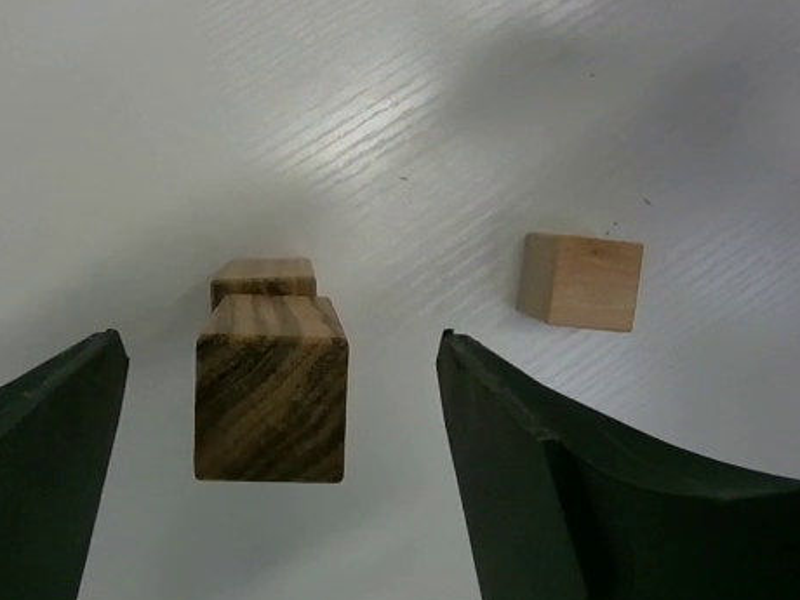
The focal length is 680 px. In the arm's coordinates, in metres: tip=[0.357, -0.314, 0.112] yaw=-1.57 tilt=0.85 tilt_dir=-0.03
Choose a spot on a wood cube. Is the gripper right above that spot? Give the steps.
Wood cube: at (289, 275)
Where the gripper would land: (278, 348)
Error right in the image ~ 0.002 m
Error up in the image ~ 0.014 m
Image right, in the arm's axes = (cos(yaw), sin(yaw)) = (cos(-1.57), sin(-1.57)) = (0.001, -1.000)
Image up, in the arm's axes = (-sin(yaw), cos(yaw)) = (1.000, 0.001)
Move = error right * image right + error up * image up = 0.002 * (0.001, -1.000) + 0.014 * (1.000, 0.001) = (0.014, -0.002) m
Target = tip + move = (0.357, -0.314) + (0.014, -0.002) = (0.371, -0.316) m
Length of the move = sqrt(0.014**2 + (-0.002)**2) = 0.014 m
Lined up (within 0.02 m)? 0.014 < 0.02, so yes
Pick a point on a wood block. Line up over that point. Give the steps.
Wood block: at (578, 279)
Where the gripper would land: (278, 348)
Error right in the image ~ 0.097 m
Error up in the image ~ 0.011 m
Image right, in the arm's axes = (cos(yaw), sin(yaw)) = (cos(-1.57), sin(-1.57)) = (0.001, -1.000)
Image up, in the arm's axes = (-sin(yaw), cos(yaw)) = (1.000, 0.001)
Move = error right * image right + error up * image up = 0.097 * (0.001, -1.000) + 0.011 * (1.000, 0.001) = (0.011, -0.097) m
Target = tip + move = (0.357, -0.314) + (0.011, -0.097) = (0.368, -0.411) m
Length of the move = sqrt(0.011**2 + (-0.097)**2) = 0.098 m
Lined up before the move (within 0.02 m)? 0.098 >= 0.02, so no
